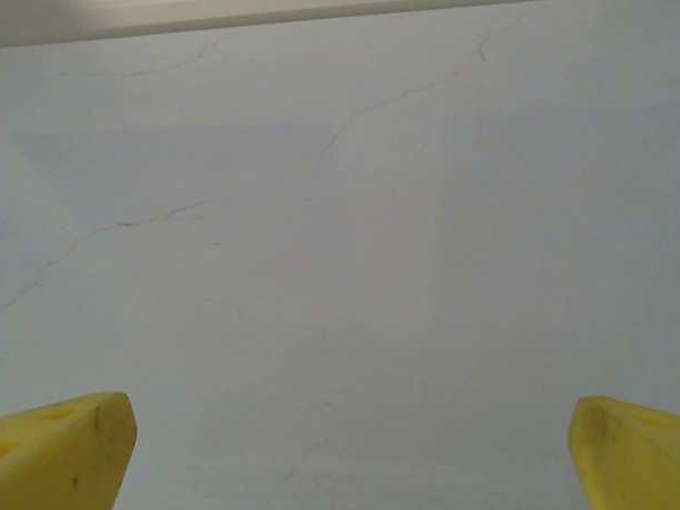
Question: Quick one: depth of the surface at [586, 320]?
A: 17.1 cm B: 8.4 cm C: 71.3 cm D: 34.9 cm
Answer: A

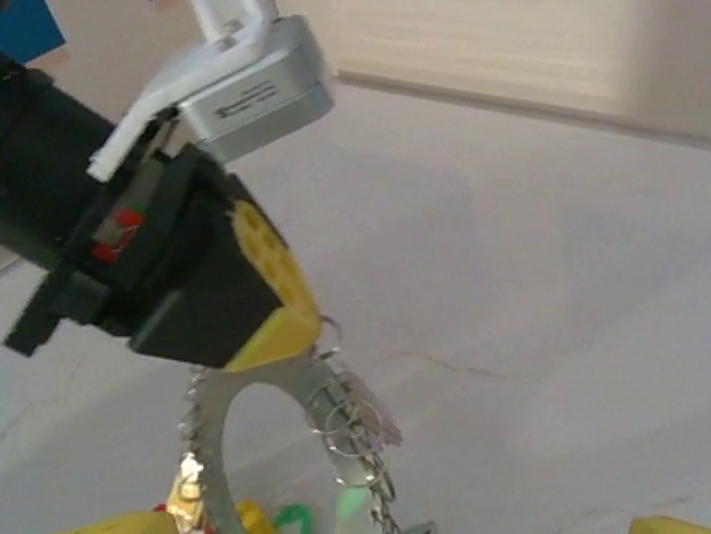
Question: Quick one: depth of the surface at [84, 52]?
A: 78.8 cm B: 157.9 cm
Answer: A

